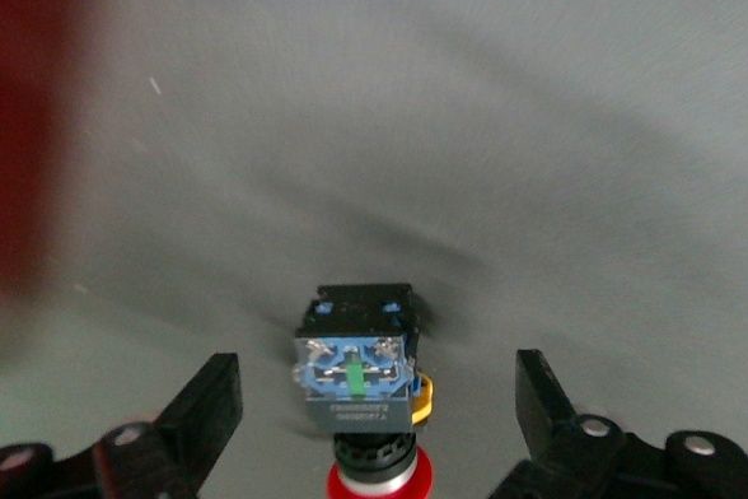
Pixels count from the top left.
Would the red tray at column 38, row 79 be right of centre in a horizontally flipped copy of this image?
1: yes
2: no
1
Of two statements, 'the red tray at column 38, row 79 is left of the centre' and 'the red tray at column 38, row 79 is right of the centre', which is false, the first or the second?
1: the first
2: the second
2
